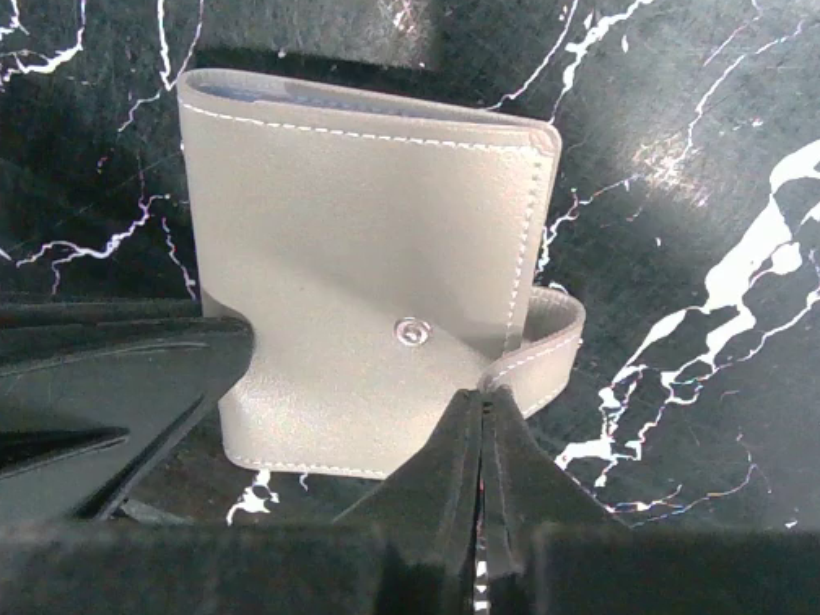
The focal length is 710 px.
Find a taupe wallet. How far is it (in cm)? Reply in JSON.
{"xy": [366, 194], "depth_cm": 14.4}
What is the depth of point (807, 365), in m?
0.186
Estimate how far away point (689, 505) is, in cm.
22.1
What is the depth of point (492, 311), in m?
0.161
